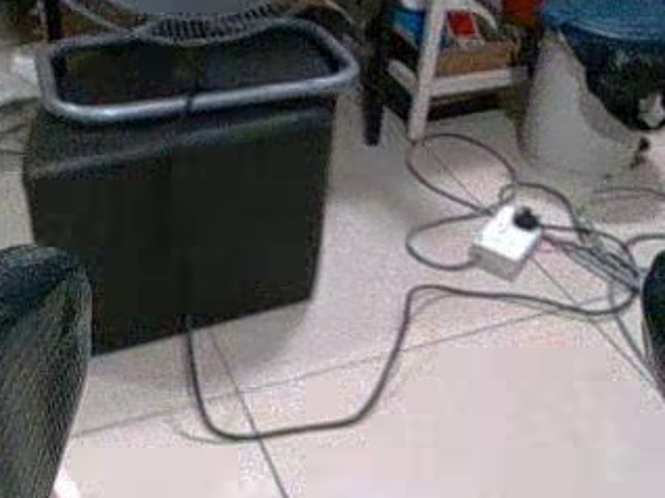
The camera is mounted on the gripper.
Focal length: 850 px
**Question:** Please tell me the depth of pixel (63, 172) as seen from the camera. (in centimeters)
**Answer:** Approximately 97.4 cm.

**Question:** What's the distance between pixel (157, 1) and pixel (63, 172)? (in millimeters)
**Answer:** I get 235 mm.

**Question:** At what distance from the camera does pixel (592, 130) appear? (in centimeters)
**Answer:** The depth is 152.4 cm.

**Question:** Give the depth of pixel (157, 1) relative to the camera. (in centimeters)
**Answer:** Estimated at 100.2 cm.

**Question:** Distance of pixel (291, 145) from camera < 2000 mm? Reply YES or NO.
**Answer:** YES

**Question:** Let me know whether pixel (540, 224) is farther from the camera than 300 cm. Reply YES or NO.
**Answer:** NO

